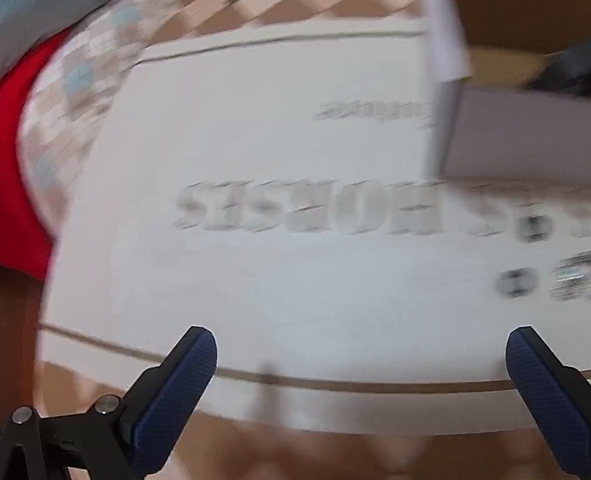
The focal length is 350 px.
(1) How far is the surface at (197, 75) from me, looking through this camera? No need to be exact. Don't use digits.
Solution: Twenty-four centimetres.
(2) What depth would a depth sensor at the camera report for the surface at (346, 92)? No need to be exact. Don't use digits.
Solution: Twenty centimetres.
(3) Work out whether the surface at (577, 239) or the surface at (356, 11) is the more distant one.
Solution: The surface at (356, 11).
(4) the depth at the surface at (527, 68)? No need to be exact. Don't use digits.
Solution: Eighteen centimetres.
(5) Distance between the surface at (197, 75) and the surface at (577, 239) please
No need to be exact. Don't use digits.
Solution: Twenty-seven centimetres.
